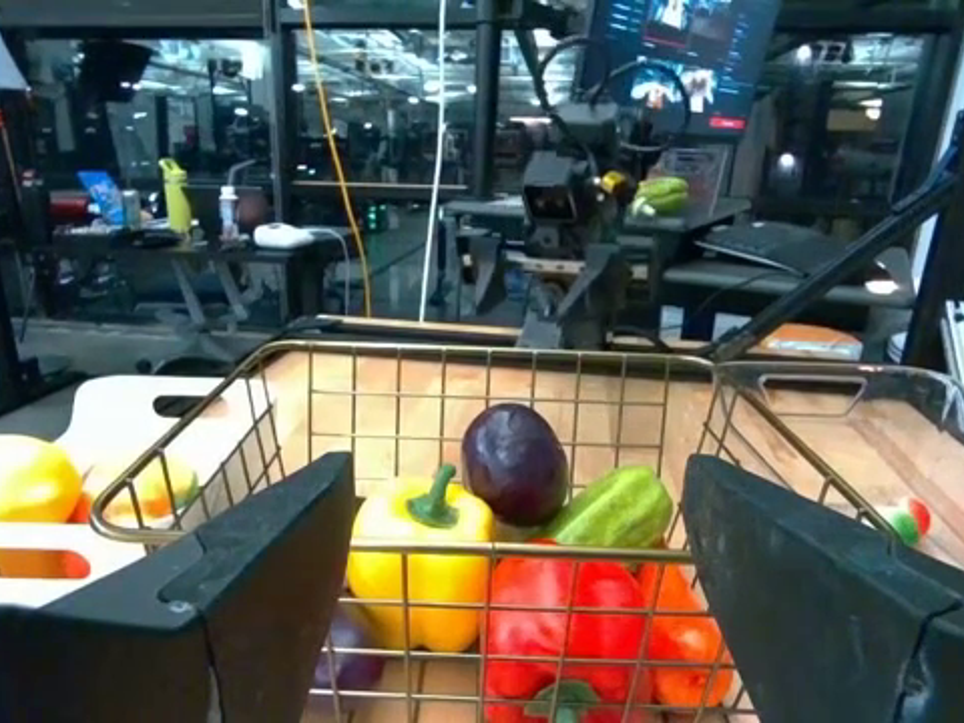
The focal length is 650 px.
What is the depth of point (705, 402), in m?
0.668
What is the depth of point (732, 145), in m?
1.559
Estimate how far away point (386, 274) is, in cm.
379.6
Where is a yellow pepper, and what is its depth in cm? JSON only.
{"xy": [430, 513], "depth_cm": 31.3}
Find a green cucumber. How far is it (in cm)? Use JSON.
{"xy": [617, 515], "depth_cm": 35.7}
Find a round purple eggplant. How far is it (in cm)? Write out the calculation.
Location: (515, 460)
Edges: (515, 404), (515, 525)
Span in the image = 525 - 404 = 121 px
Actual span: about 6.5 cm
Depth = focal length * actual span / span in the image = 650 * 6.5 / 121 = 34.9 cm
